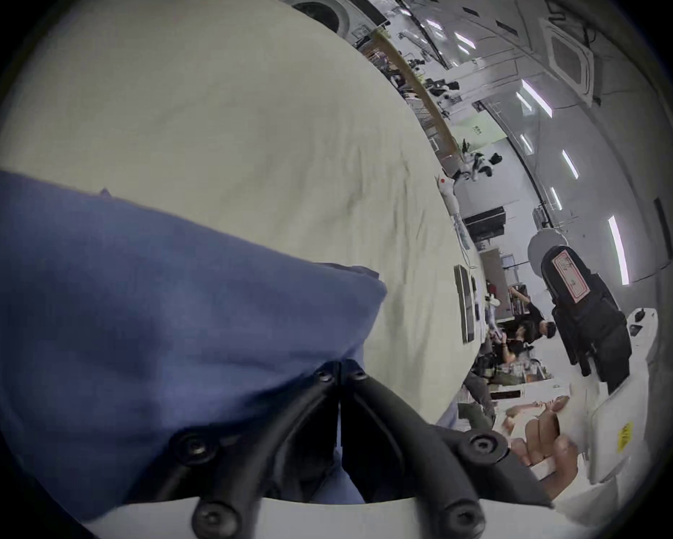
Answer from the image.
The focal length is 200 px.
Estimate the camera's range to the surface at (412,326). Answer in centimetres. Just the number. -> 20
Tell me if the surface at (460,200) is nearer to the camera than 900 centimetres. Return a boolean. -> true
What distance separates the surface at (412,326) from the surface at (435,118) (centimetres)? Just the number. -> 199
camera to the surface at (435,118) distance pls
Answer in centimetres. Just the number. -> 136
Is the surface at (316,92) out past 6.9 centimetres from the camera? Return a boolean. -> true
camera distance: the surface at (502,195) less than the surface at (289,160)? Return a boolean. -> false
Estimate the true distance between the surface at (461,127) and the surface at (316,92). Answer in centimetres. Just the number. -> 565
